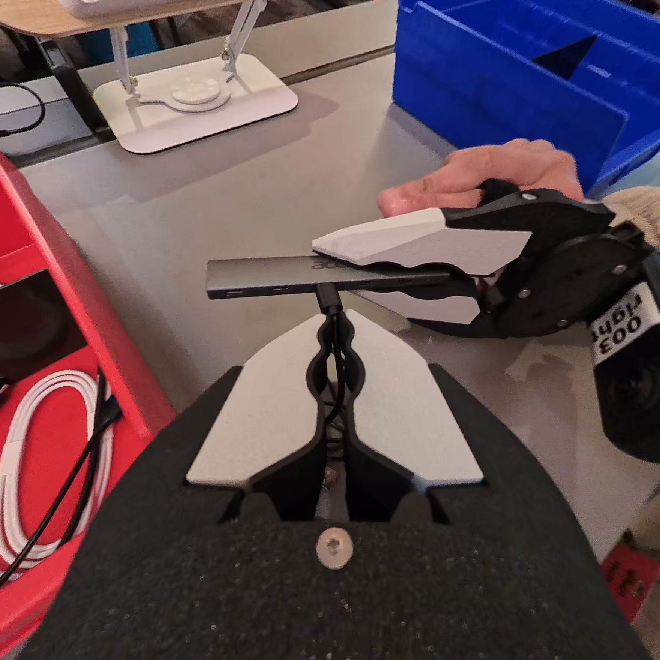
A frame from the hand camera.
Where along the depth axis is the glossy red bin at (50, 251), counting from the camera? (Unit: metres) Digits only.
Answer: 0.154
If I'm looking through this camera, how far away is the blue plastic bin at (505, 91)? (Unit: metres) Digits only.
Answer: 0.293
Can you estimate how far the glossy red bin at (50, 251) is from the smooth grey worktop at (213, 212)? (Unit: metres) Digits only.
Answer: 0.181
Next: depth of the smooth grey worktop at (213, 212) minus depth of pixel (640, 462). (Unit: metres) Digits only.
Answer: 0.110
